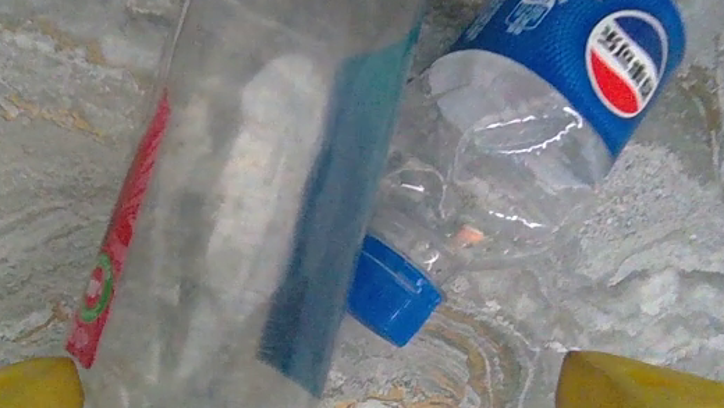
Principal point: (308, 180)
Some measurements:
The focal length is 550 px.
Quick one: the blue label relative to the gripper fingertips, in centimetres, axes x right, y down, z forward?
5.8, -5.9, 3.9
